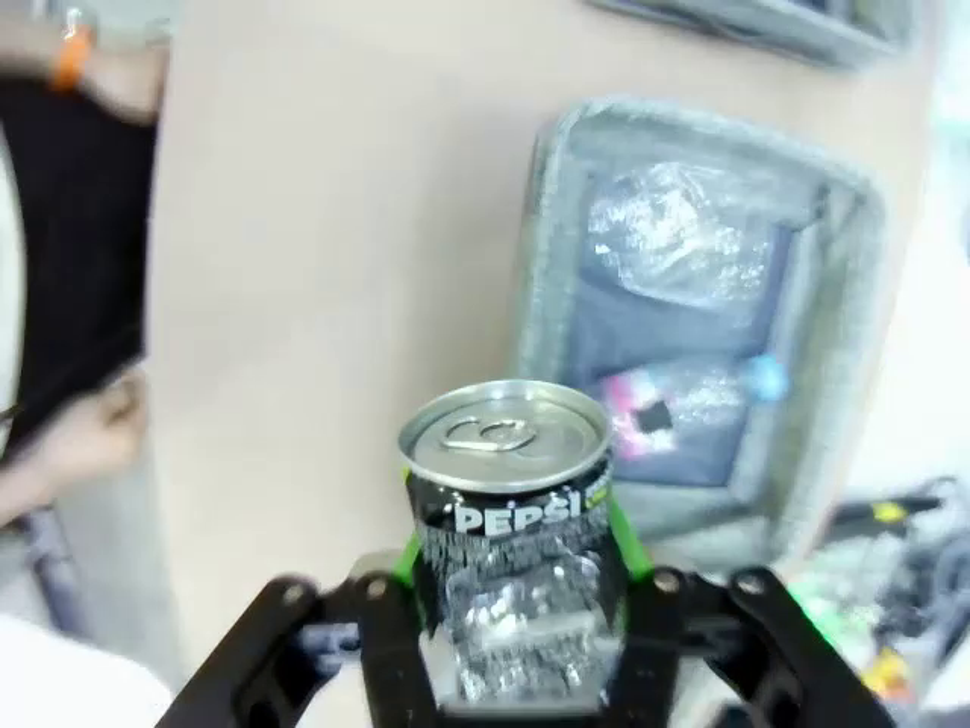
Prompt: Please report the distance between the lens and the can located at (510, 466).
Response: 4.6in

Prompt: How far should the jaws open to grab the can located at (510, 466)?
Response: 1.8in

